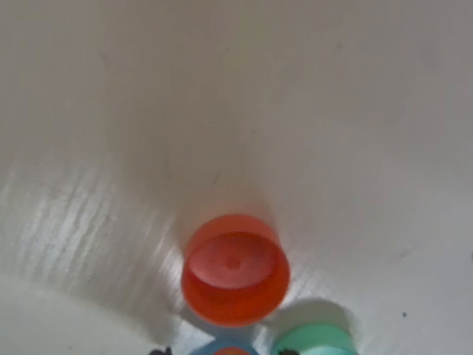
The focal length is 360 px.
The breadth of the orange cap is about 2.6 cm.
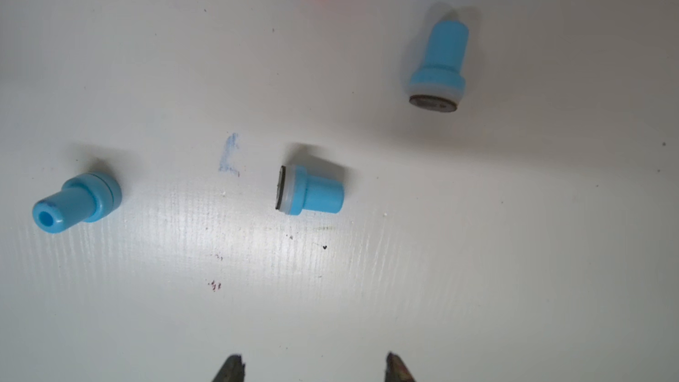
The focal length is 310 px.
The breadth of the small blue plastic stamp near (89, 198) is about 2.4 cm.
